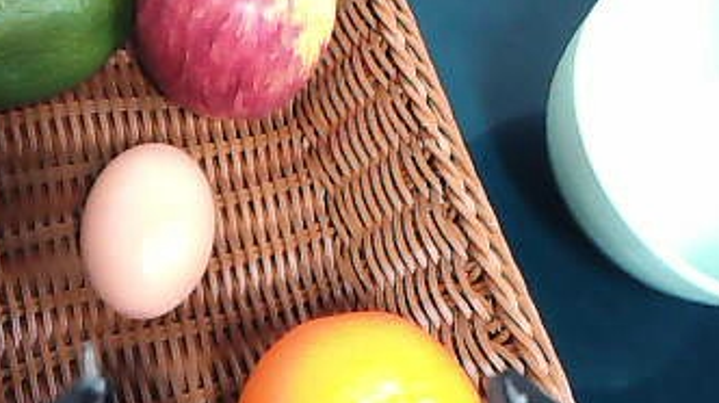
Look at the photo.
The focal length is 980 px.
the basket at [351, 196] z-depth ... 372 millimeters
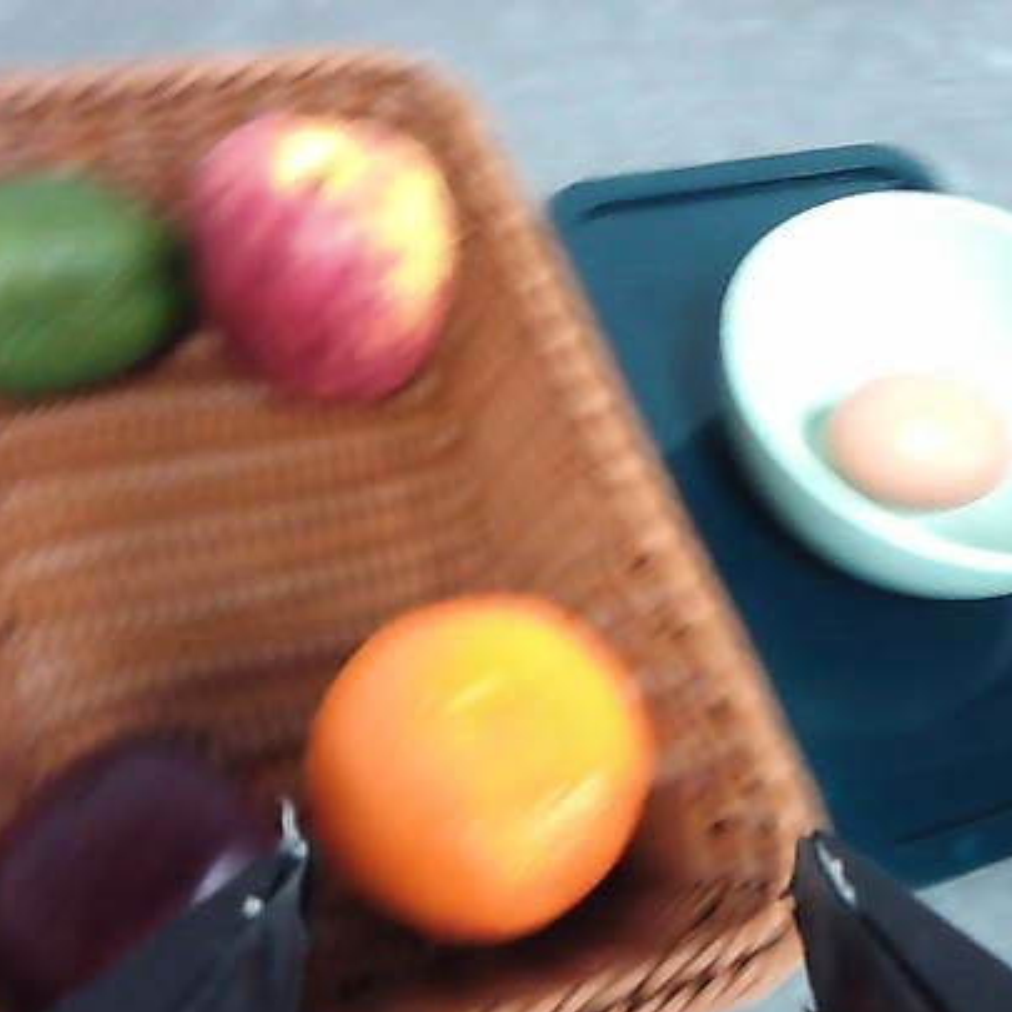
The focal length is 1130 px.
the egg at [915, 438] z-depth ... 365 millimeters
